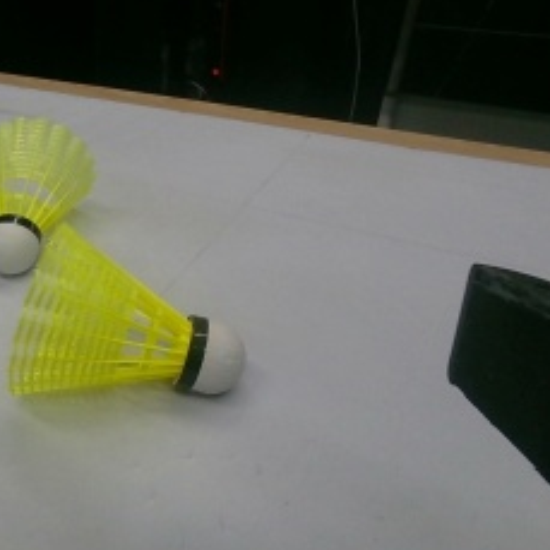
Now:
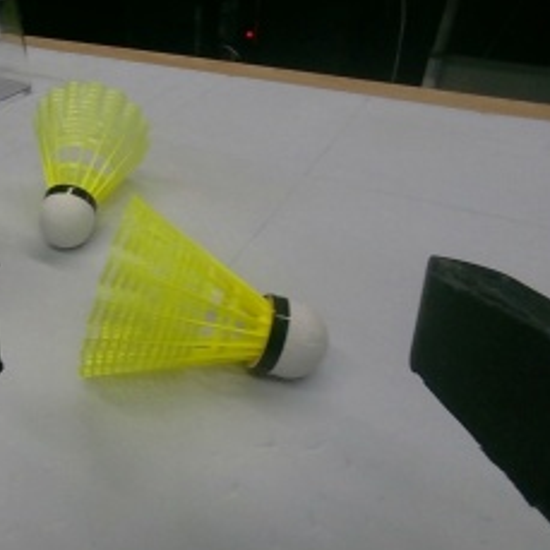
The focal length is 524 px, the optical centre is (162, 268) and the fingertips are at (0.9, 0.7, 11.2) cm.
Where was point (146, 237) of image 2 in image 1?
[71, 261]
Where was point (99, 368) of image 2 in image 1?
[28, 385]
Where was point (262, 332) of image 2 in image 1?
[182, 350]
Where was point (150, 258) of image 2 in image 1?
[73, 281]
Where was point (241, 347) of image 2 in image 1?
[163, 364]
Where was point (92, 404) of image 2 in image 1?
[23, 420]
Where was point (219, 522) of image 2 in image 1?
[135, 529]
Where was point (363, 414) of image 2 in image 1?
[278, 426]
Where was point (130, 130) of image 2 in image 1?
[75, 164]
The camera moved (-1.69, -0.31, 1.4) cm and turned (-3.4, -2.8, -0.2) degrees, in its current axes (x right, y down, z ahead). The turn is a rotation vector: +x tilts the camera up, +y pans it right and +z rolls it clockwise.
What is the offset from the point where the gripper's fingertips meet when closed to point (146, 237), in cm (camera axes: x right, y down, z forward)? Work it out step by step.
Match in image 1: (71, 261)
Lens distortion: small
With the camera's turn undone = (71, 261) rotated by (3.4, 2.8, 0.2) degrees = (97, 230)
Parallax in x = 97 - 146 = -49 px
Pixels from centre = 97 - 162 = -65 px
Depth = (focal length · move right - pixels from centre · move ahead) / parallax = (524 · (-1.69) - (-65) · 1.4) / (-49) = (-885.56 - (-91)) / (-49) = -794.56 / (-49) = 16.2 cm
Right of the camera = (x - centre x) · depth / focal length = (146 - 162) · 16.2 / 524 = -0.5 cm
Down from the camera = (y - centre y) · depth / focal length = (237 - 268) · 16.2 / 524 = -1.0 cm
From the fingertips = (right, down, depth) - fingertips = (-0.5, -1.0, 16.2) - (0.9, 0.7, 11.2) = (-1.4, -1.7, 5.0) cm
Between the fingers? no
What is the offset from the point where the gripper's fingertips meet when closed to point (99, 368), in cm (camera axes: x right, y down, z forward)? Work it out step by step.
Match in image 1: (28, 385)
Lens distortion: small
With the camera's turn undone = (28, 385) rotated by (3.4, 2.8, 0.2) degrees = (56, 351)
Parallax in x = 56 - 99 = -43 px
Pixels from centre = 56 - 162 = -106 px
Depth = (focal length · move right - pixels from centre · move ahead) / parallax = (524 · (-1.69) - (-106) · 1.4) / (-43) = (-885.56 - (-148.4)) / (-43) = -737.16 / (-43) = 17.1 cm
Right of the camera = (x - centre x) · depth / focal length = (99 - 162) · 17.1 / 524 = -2.1 cm
Down from the camera = (y - centre y) · depth / focal length = (368 - 268) · 17.1 / 524 = 3.3 cm
From the fingertips = (right, down, depth) - fingertips = (-2.1, 3.3, 17.1) - (0.9, 0.7, 11.2) = (-3.0, 2.6, 5.9) cm
Between the fingers? no
